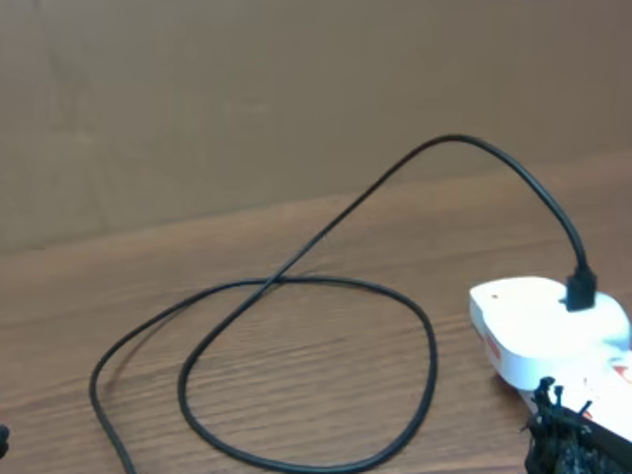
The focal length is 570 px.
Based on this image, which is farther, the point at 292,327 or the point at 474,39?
the point at 474,39

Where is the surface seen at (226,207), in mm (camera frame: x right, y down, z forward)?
(-104, -34, 642)

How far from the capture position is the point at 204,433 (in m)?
0.34

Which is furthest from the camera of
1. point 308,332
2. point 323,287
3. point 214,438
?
point 323,287

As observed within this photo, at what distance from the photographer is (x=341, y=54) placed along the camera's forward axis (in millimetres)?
578

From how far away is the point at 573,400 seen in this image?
30.3 cm

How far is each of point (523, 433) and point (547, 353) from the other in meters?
0.05

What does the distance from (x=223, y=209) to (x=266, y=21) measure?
21.0cm

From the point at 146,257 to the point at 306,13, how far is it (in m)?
0.29

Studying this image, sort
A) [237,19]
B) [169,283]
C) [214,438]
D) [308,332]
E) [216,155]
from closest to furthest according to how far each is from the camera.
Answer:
1. [214,438]
2. [308,332]
3. [169,283]
4. [237,19]
5. [216,155]

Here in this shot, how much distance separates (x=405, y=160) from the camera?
1.972 ft

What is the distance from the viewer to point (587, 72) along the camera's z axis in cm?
61.0

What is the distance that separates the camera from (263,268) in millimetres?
517

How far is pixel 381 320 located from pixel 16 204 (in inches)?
17.56

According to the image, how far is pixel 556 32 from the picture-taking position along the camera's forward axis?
0.59 meters

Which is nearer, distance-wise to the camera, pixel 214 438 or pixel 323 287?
pixel 214 438

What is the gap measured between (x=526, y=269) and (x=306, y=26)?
312mm

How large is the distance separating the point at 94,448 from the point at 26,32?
420mm

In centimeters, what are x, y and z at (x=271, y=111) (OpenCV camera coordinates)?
(-4.9, -13.4, 59.8)

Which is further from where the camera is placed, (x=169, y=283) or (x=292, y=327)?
(x=169, y=283)

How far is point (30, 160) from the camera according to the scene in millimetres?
594

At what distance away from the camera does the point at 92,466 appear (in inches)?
13.19

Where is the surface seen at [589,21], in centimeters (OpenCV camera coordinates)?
(27.3, -21.7, 58.6)
